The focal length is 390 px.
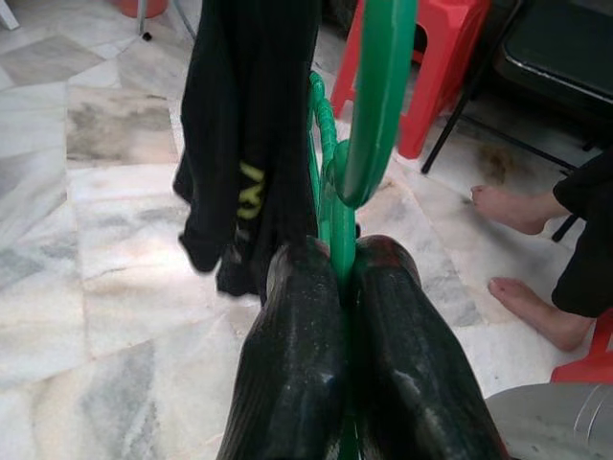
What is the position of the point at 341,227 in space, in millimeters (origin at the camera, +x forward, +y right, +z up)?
(79, 6, 0)

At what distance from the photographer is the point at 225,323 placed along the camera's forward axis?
0.89m

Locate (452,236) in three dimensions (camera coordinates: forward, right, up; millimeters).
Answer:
(1122, 408, -24)

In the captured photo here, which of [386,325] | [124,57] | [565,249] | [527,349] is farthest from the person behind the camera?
[124,57]

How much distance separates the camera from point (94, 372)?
815 mm

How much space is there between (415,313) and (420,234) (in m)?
1.09

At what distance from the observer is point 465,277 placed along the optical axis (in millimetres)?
1046

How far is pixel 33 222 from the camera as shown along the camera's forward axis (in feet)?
3.24

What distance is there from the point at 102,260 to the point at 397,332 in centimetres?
103.6

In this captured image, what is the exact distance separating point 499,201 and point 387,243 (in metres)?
1.08

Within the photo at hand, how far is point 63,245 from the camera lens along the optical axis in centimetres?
96.1

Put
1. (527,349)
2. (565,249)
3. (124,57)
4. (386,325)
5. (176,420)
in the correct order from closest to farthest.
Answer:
(386,325) → (176,420) → (527,349) → (565,249) → (124,57)

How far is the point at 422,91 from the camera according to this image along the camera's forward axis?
1096mm

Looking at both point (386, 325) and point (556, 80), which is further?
point (556, 80)

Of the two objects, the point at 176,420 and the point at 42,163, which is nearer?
the point at 176,420

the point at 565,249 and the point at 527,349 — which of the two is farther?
the point at 565,249

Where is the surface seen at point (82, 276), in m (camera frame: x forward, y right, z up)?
(0.922, -0.553, -0.117)

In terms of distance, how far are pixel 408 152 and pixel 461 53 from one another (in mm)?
318

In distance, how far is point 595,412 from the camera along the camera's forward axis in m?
0.30

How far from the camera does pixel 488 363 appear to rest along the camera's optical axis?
0.91 metres

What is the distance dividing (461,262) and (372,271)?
42.64 inches

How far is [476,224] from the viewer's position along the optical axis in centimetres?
115.2

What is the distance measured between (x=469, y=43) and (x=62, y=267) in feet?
4.20
